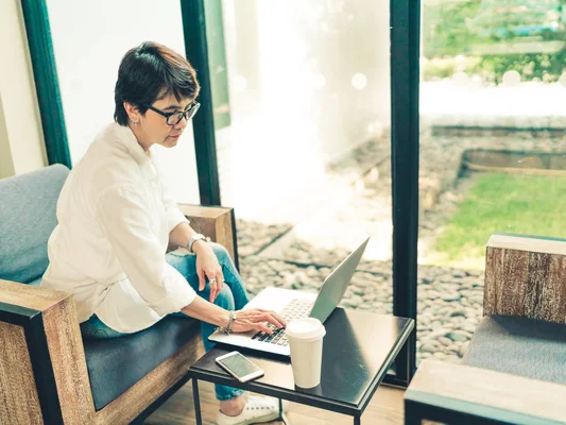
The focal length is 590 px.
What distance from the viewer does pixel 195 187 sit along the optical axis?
2540 mm

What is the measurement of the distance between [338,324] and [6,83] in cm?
174

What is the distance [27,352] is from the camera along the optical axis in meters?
1.48

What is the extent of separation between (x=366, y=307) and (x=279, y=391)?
3.49ft

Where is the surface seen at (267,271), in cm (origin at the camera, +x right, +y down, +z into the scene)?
(-7, 26, 258)

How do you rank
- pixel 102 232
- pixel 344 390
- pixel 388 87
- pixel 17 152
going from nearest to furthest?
pixel 344 390 < pixel 102 232 < pixel 388 87 < pixel 17 152

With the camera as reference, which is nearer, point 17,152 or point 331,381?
point 331,381

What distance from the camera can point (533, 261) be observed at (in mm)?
1659

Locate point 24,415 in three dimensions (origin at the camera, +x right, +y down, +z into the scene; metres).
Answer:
(-0.68, 0.53, 1.56)

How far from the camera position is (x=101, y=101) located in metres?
2.63

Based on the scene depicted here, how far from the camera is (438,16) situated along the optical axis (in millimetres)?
1831

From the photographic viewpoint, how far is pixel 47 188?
2221 millimetres

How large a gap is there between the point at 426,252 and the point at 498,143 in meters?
0.46

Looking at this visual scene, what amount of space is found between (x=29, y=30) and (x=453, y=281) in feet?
6.52

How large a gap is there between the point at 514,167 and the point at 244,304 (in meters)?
0.99

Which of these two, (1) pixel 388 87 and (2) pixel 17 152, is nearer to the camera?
(1) pixel 388 87

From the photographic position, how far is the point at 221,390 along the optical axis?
1900mm

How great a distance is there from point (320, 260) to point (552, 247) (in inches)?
38.6

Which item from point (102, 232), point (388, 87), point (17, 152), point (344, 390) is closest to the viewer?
point (344, 390)

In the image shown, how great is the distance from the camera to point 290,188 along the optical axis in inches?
92.7

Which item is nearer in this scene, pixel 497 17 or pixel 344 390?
pixel 344 390

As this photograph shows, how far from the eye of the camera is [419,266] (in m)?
2.12

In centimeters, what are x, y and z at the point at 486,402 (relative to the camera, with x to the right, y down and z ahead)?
(35, 33, 102)
